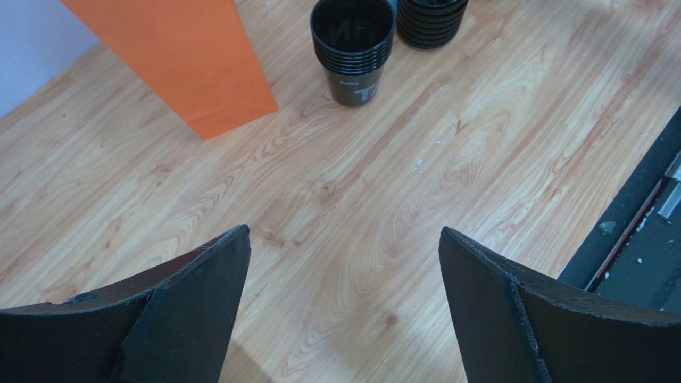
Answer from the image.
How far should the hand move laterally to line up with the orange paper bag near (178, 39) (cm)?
left by 15.4
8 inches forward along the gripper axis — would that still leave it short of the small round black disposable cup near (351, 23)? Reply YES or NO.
YES
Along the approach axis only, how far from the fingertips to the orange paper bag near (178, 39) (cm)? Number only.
22.7
